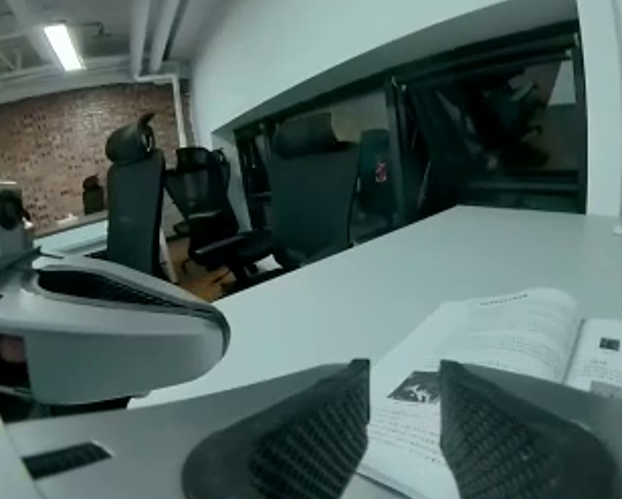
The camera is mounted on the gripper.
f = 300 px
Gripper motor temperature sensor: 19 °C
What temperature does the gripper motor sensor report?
19 °C.
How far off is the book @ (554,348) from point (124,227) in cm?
136.3 cm
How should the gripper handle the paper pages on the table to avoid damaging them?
Gently, without creasing or tearing them.
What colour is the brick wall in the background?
Reddish-brown.
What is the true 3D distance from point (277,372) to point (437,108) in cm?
144.6 cm
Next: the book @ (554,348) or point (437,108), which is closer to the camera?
the book @ (554,348)
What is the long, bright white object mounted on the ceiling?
A light fixture.
